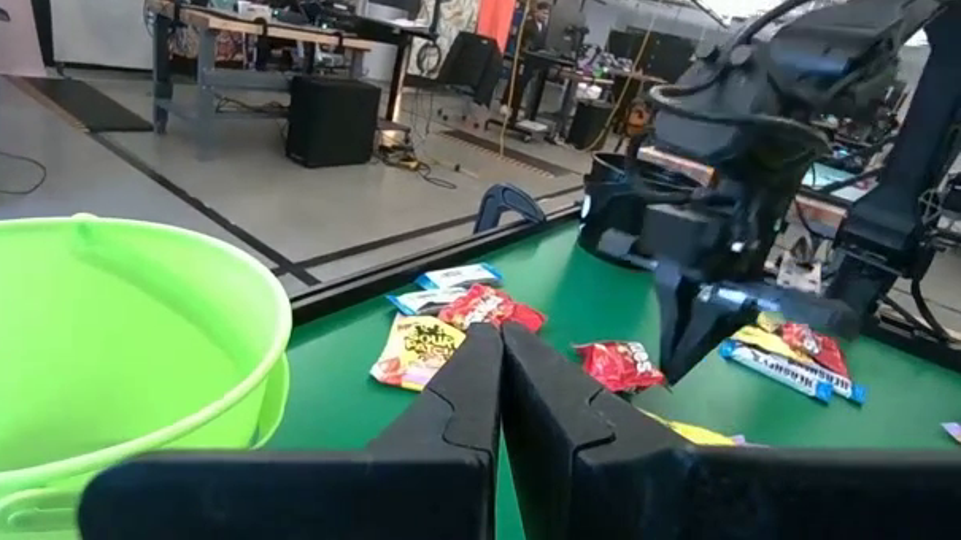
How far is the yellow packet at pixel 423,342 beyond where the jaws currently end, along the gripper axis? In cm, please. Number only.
24.2
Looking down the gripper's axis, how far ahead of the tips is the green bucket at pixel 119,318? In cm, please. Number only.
12.3
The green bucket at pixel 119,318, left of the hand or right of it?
left
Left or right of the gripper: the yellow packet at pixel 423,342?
left
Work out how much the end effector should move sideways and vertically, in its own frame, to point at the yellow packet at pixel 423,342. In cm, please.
3.5 left and 13.3 down
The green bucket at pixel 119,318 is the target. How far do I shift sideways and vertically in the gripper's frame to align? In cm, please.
17.2 left and 5.5 down
